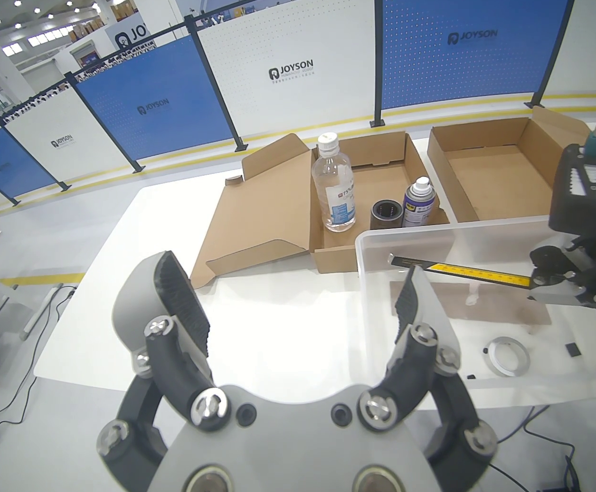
Q1. What's the distance from my viewpoint to the spot at (x=456, y=332)? No need to be exact.
A1. 0.3m

Q2. Depth-wise, which is further back, the spot at (x=513, y=110) or the spot at (x=93, y=119)?
A2. the spot at (x=93, y=119)

Q3. The spot at (x=463, y=230) and the spot at (x=468, y=116): which is further from the camera?
A3. the spot at (x=468, y=116)

Q4. How far off is the spot at (x=196, y=63) from whoever took this picture? No need to be exact.
A4. 2.1m

Q5. Measure the spot at (x=468, y=116) to the spot at (x=456, y=332), straight line. No need to be exact.
A5. 2.5m

Q6. Camera-to-spot at (x=345, y=48) range? No need to be exact.
A6. 1.9m

Q7. I need the actual distance from the spot at (x=93, y=119) to the spot at (x=513, y=110), not the on-screen one. No need to be exact.
A7. 4.4m

